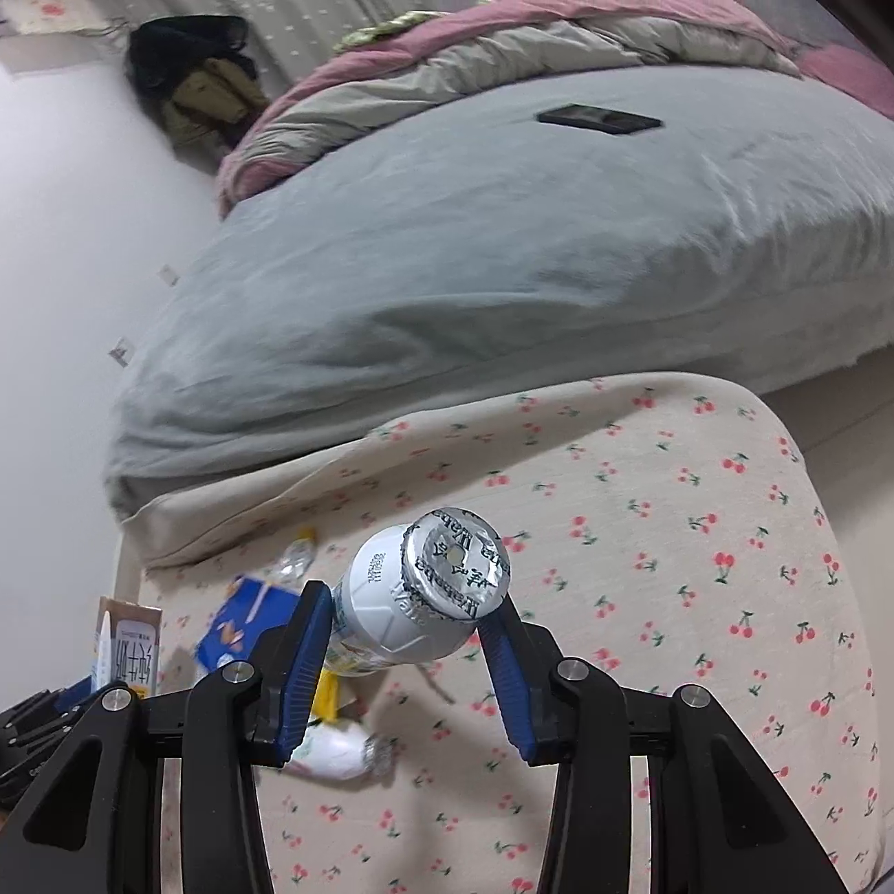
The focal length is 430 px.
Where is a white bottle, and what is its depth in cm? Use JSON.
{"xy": [412, 594], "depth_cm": 9.5}
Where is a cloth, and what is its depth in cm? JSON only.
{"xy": [657, 514], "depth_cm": 21.2}
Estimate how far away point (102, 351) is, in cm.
95.3
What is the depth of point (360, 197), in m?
0.38
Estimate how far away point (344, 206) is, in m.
0.38
